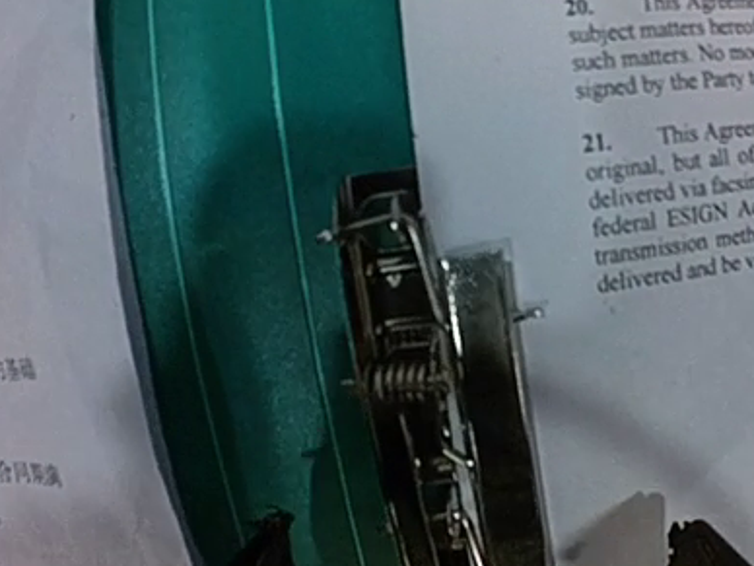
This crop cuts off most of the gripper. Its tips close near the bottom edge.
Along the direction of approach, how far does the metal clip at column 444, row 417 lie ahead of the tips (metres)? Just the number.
0.013

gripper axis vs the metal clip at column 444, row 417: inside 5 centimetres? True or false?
true

